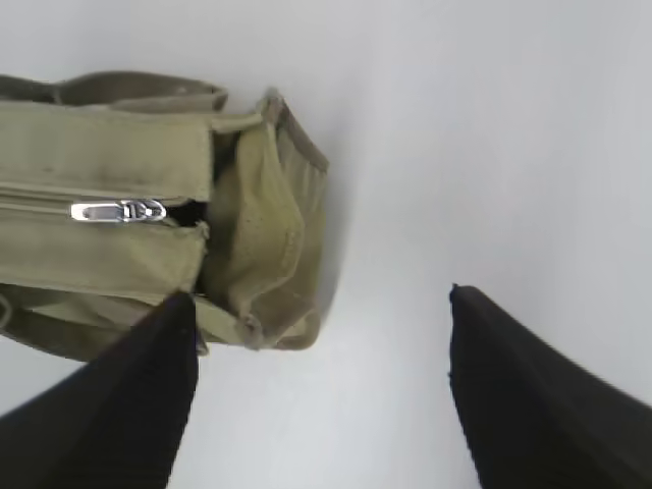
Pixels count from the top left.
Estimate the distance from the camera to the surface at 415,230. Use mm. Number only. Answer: 386
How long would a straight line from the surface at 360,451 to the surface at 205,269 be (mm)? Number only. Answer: 228
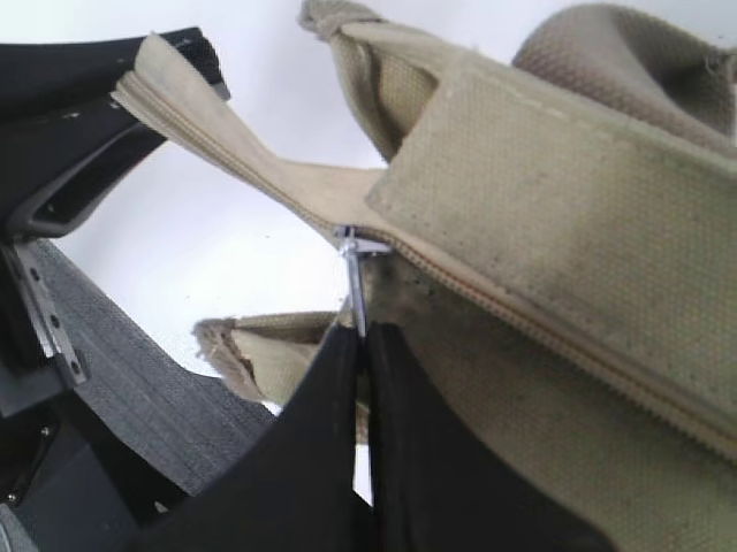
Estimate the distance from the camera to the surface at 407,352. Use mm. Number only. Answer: 104
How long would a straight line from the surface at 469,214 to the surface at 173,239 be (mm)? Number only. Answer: 370
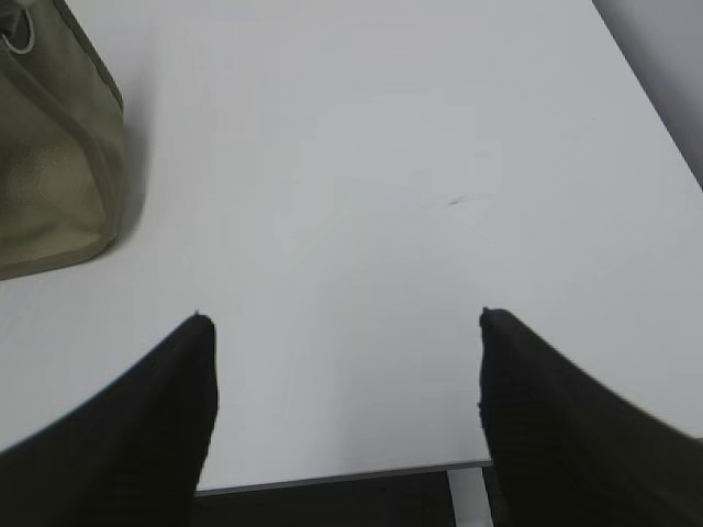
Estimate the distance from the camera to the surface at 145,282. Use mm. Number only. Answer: 383
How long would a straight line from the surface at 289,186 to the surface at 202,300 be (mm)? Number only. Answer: 111
